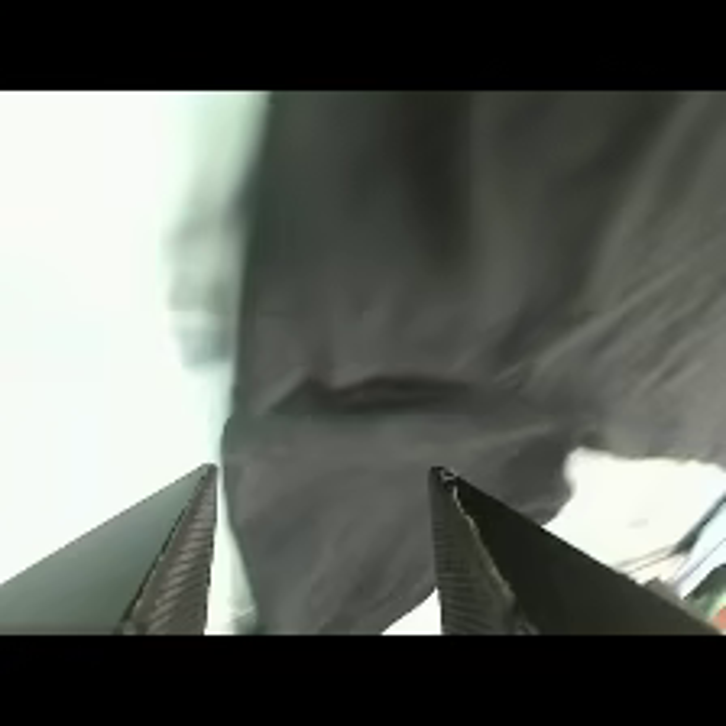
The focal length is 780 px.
(1) How far is the point at (597, 406) from the point at (717, 234)? Measure in centimetres.
Solution: 9.5 cm
(2) What's the camera's distance to the point at (69, 312)? Measure in centimetres.
Solution: 16.7 cm
(3) I need the actual distance from the point at (429, 316) to the point at (69, 312), not the on-screen one. Measure in centimetres.
Solution: 11.5 cm
(4) How far off is the point at (494, 215) from the point at (617, 118)? Measure in centimetres.
Solution: 5.2 cm
(5) Out of the point at (617, 118) and the point at (717, 234), which one is the farther away?
Solution: the point at (717, 234)
